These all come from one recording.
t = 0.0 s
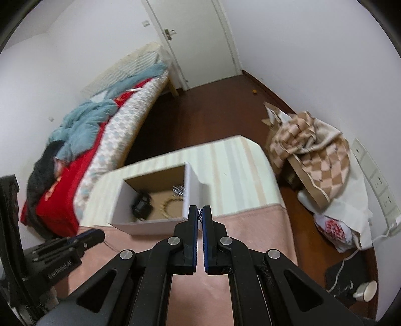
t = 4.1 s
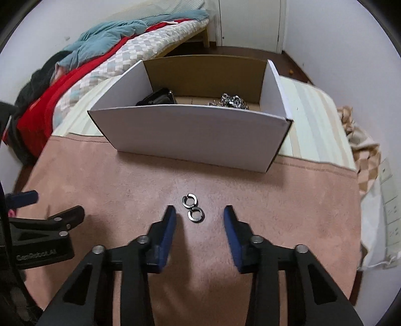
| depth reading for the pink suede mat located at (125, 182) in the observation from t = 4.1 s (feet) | 0.5 |
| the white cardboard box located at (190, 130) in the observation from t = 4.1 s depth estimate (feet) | 0.4 |
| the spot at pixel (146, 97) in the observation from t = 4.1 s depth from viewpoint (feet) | 0.6 |
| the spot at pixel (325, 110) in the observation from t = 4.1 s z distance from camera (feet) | 0.6 |
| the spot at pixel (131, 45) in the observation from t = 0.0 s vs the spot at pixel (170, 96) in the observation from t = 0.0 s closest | spot at pixel (131, 45) in the observation from t = 0.0 s |
